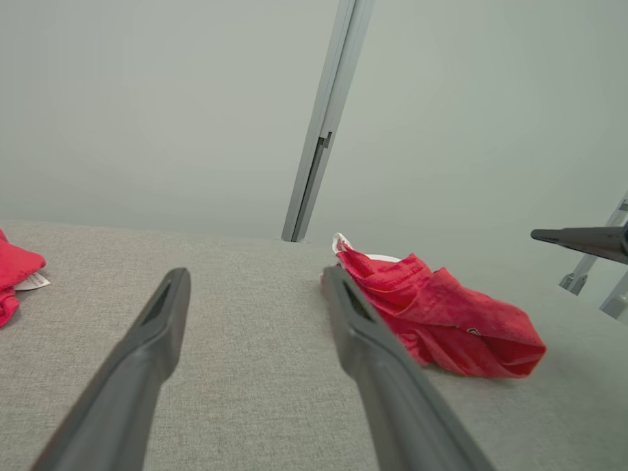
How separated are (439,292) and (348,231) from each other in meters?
0.602

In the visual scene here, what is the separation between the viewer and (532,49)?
2.655 feet

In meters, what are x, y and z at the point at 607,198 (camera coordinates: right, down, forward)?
(0.888, -0.114, 1.120)

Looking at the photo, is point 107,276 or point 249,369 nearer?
point 249,369

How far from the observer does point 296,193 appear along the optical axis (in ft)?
2.544

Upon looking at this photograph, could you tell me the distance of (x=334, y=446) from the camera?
8.52 inches

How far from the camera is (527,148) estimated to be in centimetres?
93.7

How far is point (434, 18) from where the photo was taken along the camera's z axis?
707 mm

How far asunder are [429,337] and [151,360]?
0.259 metres

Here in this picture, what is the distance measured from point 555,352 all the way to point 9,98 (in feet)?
2.778

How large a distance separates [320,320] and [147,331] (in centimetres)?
25.8

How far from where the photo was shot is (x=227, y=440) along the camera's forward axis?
0.196 meters

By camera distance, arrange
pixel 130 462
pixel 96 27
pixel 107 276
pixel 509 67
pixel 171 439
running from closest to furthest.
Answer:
pixel 130 462, pixel 171 439, pixel 107 276, pixel 96 27, pixel 509 67

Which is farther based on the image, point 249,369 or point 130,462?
point 249,369

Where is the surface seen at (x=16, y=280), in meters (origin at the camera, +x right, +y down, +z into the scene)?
(-0.225, 0.035, 0.223)

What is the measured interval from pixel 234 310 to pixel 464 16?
0.774m

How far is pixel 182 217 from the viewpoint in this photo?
0.690 m

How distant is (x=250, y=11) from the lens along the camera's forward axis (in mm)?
573

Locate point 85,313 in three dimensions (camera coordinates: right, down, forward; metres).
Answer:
(-0.180, 0.063, 0.244)

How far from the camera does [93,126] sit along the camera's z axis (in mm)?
549

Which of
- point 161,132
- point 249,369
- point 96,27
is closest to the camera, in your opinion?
point 249,369

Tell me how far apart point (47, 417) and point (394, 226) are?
33.07 inches
